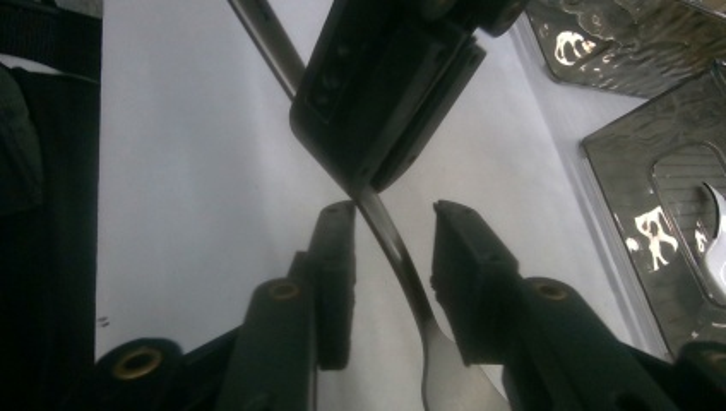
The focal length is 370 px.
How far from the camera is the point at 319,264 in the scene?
72mm

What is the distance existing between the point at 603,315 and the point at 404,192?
0.425 feet

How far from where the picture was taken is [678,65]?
266mm

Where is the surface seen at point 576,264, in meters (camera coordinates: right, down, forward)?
(0.117, 0.032, 0.202)

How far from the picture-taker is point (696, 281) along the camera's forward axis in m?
0.191

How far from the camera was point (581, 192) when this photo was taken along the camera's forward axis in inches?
8.96

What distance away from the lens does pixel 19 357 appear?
0.132m

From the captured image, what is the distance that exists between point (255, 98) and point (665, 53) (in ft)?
0.889

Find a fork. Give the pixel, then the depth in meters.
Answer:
[403, 257], 0.090 meters

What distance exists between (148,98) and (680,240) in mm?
261

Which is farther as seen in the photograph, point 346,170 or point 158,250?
point 158,250

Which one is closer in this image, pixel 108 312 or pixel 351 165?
pixel 351 165

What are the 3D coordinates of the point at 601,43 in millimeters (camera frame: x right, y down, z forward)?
(148, -101, 229)

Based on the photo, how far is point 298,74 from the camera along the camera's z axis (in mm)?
97

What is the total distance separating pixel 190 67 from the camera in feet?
0.480

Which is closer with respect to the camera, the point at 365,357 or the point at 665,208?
the point at 365,357

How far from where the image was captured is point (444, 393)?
0.078 meters

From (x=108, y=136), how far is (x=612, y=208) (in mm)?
261
